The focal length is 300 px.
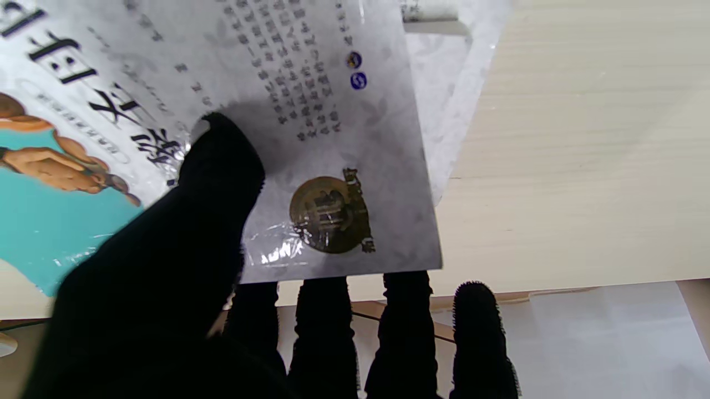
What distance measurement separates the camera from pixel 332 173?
114 mm

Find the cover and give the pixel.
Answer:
(333, 111)

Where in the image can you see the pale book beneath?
[444, 82]

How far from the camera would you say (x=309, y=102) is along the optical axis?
10.1 centimetres

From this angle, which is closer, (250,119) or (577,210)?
(250,119)

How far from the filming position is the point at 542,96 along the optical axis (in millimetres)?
123

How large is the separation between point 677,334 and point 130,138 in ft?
1.956

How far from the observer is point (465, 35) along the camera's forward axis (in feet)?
0.307

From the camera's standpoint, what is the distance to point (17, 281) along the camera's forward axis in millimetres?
261

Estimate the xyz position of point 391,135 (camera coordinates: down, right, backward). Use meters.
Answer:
(-0.025, 0.018, -0.106)

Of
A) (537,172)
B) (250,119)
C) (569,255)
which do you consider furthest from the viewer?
(569,255)

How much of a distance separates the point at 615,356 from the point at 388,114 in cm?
48.1

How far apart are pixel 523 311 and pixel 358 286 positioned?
10.62 inches

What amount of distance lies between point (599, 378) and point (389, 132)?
46.1 cm

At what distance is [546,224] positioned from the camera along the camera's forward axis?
8.38 inches

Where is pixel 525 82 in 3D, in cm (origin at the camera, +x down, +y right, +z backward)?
(-4.8, 7.2, -11.7)

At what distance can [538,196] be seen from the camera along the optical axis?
0.183 metres

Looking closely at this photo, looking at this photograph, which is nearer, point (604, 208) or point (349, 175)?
point (349, 175)

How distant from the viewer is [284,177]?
0.116 meters
